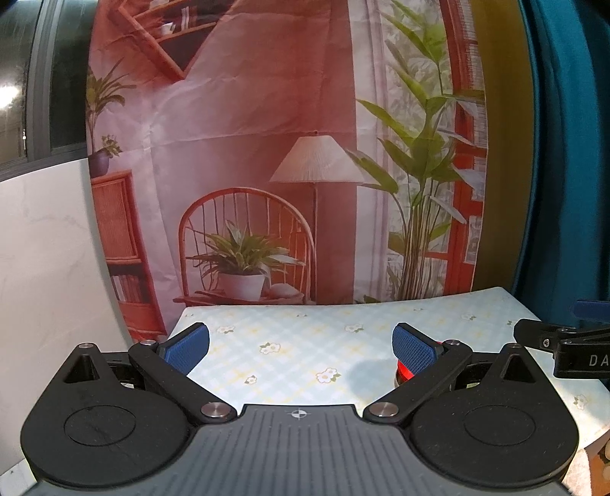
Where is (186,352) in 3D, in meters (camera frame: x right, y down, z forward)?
(-0.050, 0.043, 0.113)

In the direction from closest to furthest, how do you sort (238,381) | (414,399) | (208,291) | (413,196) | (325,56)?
(414,399) < (238,381) < (325,56) < (413,196) < (208,291)

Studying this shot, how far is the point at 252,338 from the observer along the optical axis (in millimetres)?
632

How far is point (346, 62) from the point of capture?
1.962 feet

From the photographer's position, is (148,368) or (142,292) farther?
(142,292)

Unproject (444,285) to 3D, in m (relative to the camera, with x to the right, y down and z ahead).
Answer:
(0.446, 0.095, 0.788)

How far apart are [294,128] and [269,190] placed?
17.9 cm

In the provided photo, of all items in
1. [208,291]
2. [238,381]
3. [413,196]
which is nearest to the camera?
[238,381]

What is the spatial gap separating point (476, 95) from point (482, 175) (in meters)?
0.235

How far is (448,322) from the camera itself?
24.66 inches

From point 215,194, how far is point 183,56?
1.405ft

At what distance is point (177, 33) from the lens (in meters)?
0.576

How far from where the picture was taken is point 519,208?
2.385ft

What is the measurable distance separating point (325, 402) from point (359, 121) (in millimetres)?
640

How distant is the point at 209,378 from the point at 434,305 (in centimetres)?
59.8

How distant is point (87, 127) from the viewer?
0.687 meters

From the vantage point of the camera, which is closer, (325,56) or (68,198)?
(325,56)

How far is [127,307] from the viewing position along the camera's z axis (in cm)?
92.2

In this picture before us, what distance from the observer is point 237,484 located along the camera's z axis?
3.7 centimetres

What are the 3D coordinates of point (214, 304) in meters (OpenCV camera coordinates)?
(-0.274, 0.162, 0.882)

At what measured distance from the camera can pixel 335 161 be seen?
69.6 centimetres

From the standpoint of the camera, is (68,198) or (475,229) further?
(68,198)

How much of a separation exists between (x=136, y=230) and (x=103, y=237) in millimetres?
164
